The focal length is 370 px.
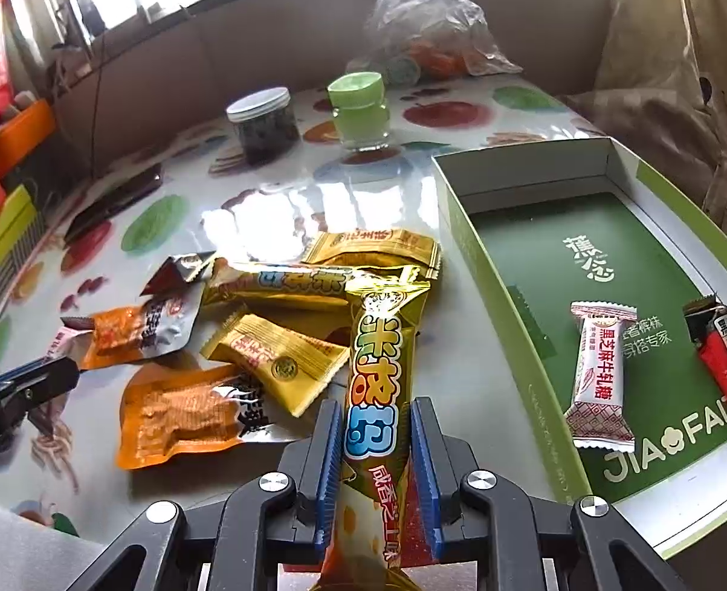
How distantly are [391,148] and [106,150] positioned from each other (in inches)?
23.22

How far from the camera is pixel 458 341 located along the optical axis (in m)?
0.17

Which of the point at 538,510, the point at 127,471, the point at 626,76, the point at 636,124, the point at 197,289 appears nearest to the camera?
the point at 538,510

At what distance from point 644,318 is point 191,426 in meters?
0.23

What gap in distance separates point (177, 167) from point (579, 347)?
0.48 metres

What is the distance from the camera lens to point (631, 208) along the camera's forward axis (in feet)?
0.68

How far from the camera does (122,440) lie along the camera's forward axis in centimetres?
16.2

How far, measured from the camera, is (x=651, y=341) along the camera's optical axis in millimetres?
141

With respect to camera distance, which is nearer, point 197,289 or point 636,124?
point 197,289

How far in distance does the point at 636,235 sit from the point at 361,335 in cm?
19.2

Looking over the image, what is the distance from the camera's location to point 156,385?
0.608ft

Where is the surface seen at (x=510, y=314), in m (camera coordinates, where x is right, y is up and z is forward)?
(0.058, -0.007, 0.138)

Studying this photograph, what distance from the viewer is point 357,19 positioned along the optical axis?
0.48 meters

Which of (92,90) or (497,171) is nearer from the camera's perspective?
(497,171)

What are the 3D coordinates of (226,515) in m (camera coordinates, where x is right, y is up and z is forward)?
(-0.029, -0.045, 0.064)

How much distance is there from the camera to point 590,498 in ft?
0.21

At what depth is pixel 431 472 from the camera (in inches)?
3.20

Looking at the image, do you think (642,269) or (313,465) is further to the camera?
(642,269)

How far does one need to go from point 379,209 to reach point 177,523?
0.23 meters

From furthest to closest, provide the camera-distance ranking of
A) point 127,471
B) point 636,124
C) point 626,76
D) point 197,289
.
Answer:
point 626,76 → point 636,124 → point 197,289 → point 127,471

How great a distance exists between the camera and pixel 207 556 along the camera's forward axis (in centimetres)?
6.1

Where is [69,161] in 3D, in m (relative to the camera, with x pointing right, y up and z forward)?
(-0.595, 0.280, 0.543)

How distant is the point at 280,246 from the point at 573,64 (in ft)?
2.16
